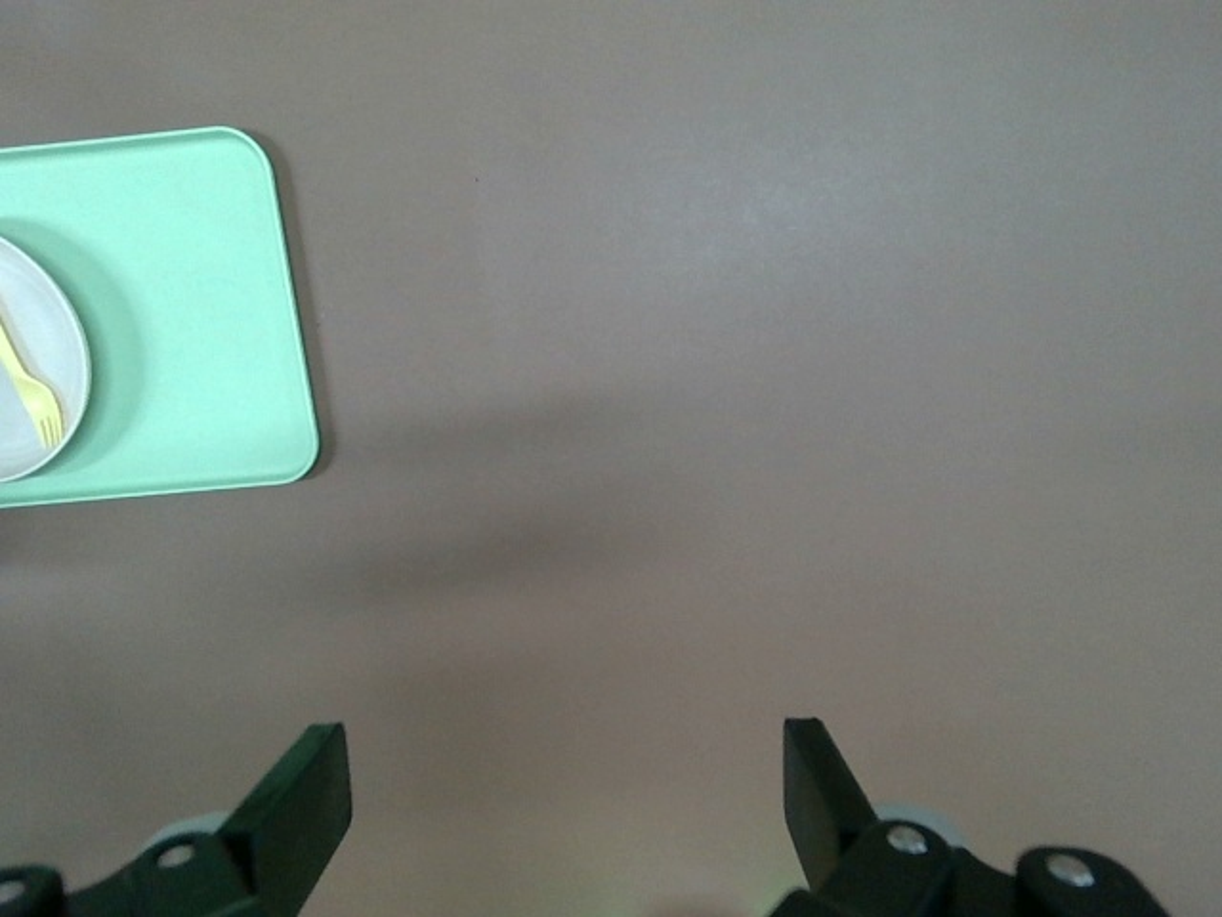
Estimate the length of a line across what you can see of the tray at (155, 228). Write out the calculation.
Physical size ≈ 26.9 cm
Opposite edges: (129, 138), (161, 494)
Size in the image = √((161 − 129)² + (494 − 138)²) = 357 px
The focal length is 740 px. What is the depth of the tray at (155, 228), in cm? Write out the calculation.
Depth = focal length × physical size / size in the image = 740 × 26.9 / 357 = 55.8 cm
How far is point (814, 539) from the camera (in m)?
0.586
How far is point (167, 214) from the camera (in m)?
0.547
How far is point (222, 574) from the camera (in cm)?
60.9
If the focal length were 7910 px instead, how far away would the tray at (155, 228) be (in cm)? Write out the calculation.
Depth = focal length × physical size / size in the image = 7910 × 26.9 / 357 = 596.0 cm
